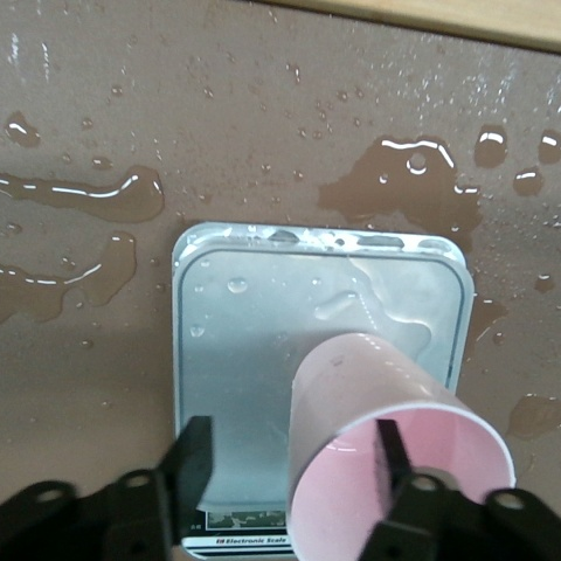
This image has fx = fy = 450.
What's the approach distance from the fingertips to the grey scale plate at (248, 338)? Measure in cm. Tell me briefly. -> Something like 4.8cm.
The gripper needs to line up with the pink cup at (353, 396); what side-to-side move does that take? Measure in cm. Tell me briefly. -> Something like 2.1cm right.
The grey scale plate at (248, 338) is the target. How far do I shift sideways and vertically to align? Measure in cm. Tell me briefly. -> 2.4cm left and 3.4cm up, roughly.
